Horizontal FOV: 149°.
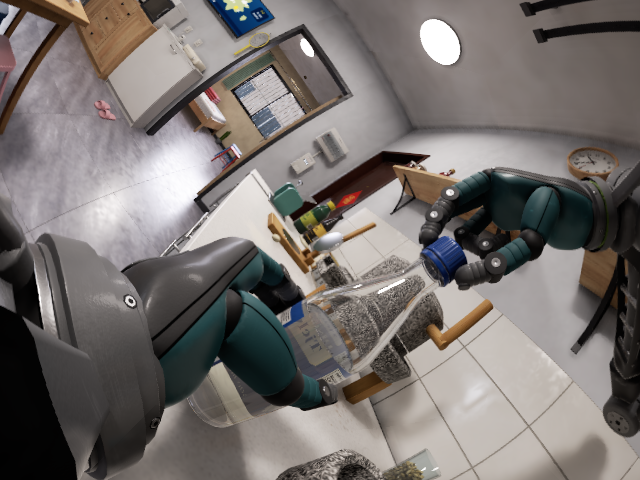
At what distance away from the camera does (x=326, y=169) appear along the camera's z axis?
8.673 ft

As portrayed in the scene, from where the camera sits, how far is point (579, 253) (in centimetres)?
45.8

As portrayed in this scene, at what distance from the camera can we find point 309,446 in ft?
0.75

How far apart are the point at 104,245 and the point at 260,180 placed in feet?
3.29

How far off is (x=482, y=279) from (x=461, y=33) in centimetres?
196.1

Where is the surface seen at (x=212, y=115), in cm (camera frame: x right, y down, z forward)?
(-204.7, -237.1, 390.8)

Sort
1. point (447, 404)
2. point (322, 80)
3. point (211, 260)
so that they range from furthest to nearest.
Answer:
1. point (322, 80)
2. point (447, 404)
3. point (211, 260)

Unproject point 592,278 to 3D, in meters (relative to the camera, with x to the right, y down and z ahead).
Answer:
(0.730, 0.103, 0.347)

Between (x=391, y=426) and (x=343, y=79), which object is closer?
(x=391, y=426)

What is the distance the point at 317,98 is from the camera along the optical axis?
5280mm

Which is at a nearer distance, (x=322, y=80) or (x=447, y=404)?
(x=447, y=404)

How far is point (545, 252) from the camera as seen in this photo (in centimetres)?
56.4

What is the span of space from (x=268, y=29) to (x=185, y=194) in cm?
206.4

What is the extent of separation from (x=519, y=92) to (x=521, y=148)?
1.381 ft

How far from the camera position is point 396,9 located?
135.2 cm

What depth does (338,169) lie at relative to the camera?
2.67 metres

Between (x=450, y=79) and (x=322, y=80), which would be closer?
(x=450, y=79)

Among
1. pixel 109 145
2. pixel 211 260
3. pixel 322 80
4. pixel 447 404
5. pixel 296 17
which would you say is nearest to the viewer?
pixel 211 260

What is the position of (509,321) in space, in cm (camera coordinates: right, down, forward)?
(52.8, 22.7, 50.7)

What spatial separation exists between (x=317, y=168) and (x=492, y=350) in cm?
244.6

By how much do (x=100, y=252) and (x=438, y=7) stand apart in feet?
8.79

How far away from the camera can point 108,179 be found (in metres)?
1.23

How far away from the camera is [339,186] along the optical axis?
2.58 meters
